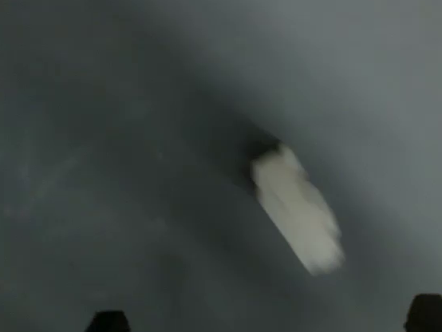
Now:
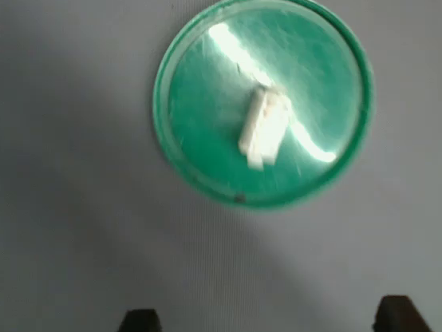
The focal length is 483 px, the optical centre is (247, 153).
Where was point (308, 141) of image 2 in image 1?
out of view
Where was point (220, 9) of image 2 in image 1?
out of view
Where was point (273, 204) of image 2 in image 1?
out of view
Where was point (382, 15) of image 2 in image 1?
out of view
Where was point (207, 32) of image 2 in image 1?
out of view
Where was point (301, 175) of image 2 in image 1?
out of view
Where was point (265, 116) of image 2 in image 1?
out of view
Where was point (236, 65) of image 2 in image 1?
out of view
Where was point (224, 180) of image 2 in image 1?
out of view
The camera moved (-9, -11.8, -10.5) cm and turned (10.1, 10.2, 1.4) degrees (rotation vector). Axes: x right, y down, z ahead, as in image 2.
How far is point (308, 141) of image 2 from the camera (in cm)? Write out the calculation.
Same point in image 1: out of view, so can't triangulate
Estimated depth ≈ 21.1 cm
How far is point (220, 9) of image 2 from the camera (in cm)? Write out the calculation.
Same point in image 1: out of view, so can't triangulate
Estimated depth ≈ 19.5 cm
